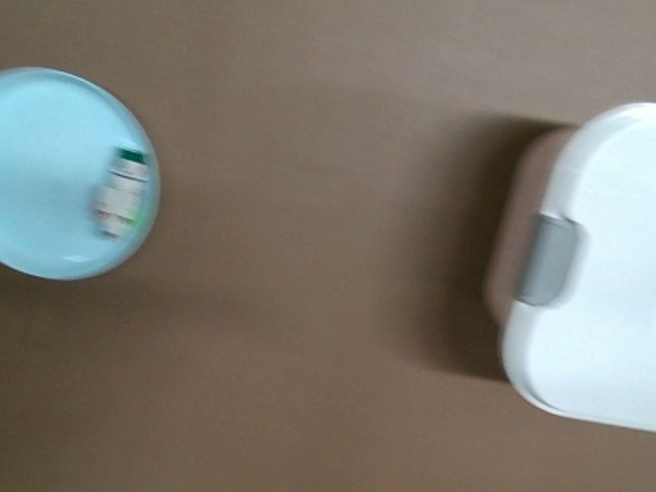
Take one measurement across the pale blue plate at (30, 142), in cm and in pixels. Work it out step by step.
Physical span: about 18.3 cm
Edge pixels: (48, 70), (48, 276)
Span in the image = 276 - 70 = 206 px
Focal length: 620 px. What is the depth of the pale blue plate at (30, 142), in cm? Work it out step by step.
Distance = focal length * physical span / span in the image = 620 * 18.3 / 206 = 55.1 cm
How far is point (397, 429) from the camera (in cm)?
64.7
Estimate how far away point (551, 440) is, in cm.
65.8
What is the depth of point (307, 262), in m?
0.59
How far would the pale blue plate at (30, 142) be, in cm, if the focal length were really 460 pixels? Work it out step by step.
Distance = focal length * physical span / span in the image = 460 * 18.3 / 206 = 40.9 cm
